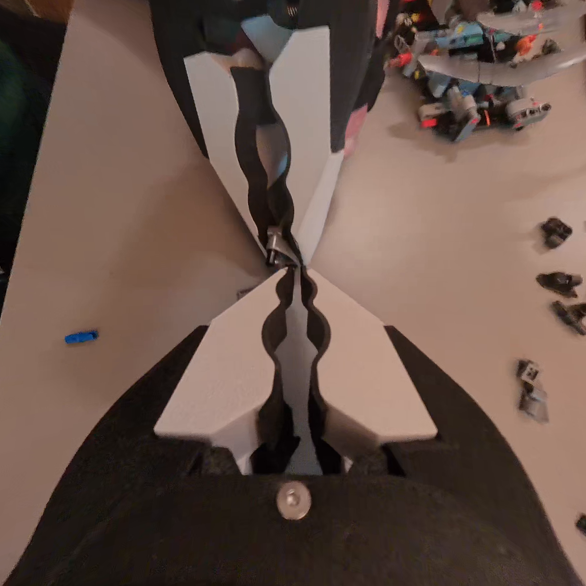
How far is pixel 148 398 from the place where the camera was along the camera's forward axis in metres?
0.071

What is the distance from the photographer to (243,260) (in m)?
0.182

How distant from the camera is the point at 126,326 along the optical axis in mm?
169

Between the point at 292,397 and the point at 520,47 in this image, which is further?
the point at 520,47

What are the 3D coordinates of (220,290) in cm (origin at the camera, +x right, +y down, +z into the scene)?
(-4.4, -0.1, 17.6)

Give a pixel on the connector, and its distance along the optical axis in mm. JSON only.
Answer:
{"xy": [276, 245], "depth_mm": 156}

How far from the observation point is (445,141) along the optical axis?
21.1cm

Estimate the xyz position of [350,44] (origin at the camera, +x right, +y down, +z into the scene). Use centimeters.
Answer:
(2.0, -8.6, 10.3)

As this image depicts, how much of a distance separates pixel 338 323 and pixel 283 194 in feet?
0.379

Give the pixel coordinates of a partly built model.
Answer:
(477, 62)

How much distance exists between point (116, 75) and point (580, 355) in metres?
0.361

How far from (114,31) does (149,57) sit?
39mm

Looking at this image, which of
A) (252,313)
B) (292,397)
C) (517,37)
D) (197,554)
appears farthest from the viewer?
(517,37)

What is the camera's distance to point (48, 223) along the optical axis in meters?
0.185

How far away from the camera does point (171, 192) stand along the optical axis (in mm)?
194

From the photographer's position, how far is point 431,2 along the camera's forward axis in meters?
0.194

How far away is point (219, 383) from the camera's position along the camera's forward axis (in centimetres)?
7.5

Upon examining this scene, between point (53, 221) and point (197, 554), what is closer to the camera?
point (197, 554)

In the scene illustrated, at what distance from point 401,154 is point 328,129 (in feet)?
0.362
